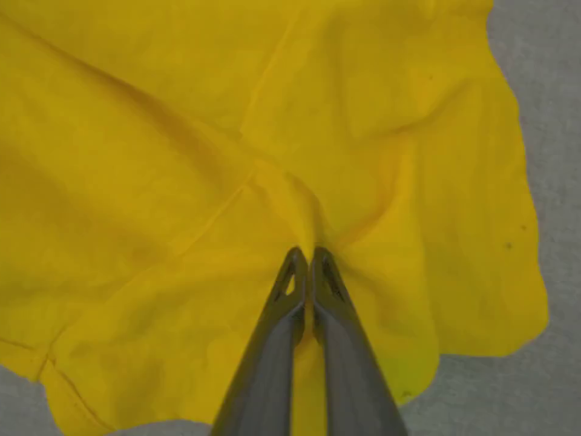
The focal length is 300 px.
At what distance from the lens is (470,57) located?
10.4 cm

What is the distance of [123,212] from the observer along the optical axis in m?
0.109

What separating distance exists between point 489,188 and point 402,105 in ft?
0.147

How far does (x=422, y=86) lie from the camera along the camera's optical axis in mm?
105

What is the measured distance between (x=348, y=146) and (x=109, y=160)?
0.085 m

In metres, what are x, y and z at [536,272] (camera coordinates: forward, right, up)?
(0.106, 0.094, -0.021)

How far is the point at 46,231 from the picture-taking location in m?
0.110

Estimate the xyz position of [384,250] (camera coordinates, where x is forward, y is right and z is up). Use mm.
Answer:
(101, 32, -11)

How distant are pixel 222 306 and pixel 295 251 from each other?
0.034m

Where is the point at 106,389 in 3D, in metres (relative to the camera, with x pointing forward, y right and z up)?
(0.109, -0.066, -0.062)

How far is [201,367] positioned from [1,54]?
13.5 centimetres

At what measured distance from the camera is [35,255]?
10.9 centimetres

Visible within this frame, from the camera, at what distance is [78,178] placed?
0.109m

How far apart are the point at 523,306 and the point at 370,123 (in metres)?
0.090

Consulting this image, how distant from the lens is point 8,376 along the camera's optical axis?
0.126 meters

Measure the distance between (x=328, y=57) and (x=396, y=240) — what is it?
68mm

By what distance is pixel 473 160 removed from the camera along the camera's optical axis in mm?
104

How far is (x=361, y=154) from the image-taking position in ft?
0.345
